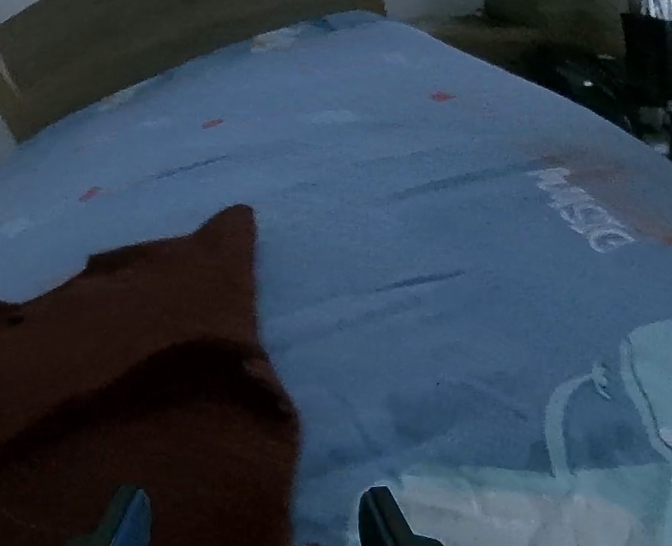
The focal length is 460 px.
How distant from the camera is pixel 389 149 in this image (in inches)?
20.81

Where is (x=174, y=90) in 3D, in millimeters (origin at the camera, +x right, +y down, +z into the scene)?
(-406, -512, 1129)

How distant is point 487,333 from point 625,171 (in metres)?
0.30

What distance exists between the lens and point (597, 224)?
0.35m

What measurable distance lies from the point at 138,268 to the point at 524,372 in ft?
1.05

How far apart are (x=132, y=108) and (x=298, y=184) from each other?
2.860 ft

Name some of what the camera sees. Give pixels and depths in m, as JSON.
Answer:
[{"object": "headboard", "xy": [175, 48], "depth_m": 1.511}, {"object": "blue bedsheet", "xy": [415, 222], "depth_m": 0.392}, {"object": "dark red sweater", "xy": [87, 400], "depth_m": 0.267}]

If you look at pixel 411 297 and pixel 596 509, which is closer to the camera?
pixel 596 509

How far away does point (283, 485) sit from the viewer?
203mm

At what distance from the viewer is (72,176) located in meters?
0.79

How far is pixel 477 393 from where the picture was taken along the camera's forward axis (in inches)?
9.57

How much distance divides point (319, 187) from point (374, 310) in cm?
20.5

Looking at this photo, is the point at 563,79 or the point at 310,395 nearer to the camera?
the point at 310,395

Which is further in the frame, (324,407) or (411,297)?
(411,297)

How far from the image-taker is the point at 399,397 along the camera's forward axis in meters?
0.25

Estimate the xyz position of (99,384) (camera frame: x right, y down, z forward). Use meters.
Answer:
(-0.158, 0.071, 0.273)

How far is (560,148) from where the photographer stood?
47.2 centimetres

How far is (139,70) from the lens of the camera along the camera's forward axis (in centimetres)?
152.3
